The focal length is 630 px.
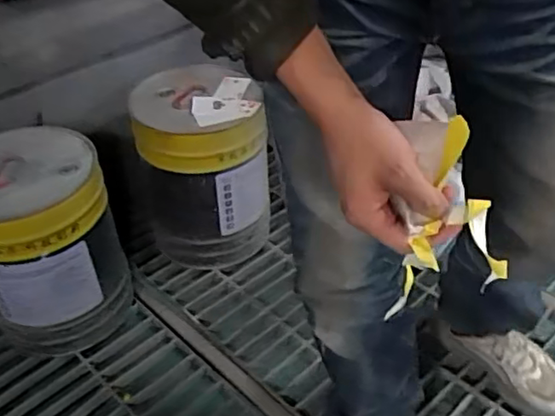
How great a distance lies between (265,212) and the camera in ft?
4.38

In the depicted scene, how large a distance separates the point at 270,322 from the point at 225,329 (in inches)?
3.36

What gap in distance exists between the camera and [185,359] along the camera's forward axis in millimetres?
1152

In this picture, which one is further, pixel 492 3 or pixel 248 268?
pixel 248 268

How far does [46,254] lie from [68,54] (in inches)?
16.97

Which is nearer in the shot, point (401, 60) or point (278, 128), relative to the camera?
point (401, 60)

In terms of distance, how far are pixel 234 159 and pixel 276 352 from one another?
354mm

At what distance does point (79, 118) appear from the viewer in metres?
1.22

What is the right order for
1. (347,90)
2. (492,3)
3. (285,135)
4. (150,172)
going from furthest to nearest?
1. (150,172)
2. (285,135)
3. (492,3)
4. (347,90)

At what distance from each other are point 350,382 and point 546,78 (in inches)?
18.22

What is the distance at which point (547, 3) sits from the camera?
1.745 feet

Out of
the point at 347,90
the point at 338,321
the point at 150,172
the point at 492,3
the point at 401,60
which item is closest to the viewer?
the point at 347,90

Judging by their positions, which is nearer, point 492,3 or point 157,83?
point 492,3

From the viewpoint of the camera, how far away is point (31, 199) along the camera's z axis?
42.46 inches

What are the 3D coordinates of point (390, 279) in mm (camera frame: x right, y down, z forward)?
(131, 83, 735)

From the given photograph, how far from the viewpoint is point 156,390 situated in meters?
1.10

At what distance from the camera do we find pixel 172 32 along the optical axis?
4.688 ft

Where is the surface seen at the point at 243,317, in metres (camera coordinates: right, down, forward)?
(-0.065, 0.208, 1.197)

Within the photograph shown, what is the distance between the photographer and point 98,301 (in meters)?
1.10

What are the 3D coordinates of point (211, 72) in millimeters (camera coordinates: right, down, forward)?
(-127, -258, 1204)

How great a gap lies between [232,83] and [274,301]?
1.411 ft

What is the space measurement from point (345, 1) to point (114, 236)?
757 mm

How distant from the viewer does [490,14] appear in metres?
0.54
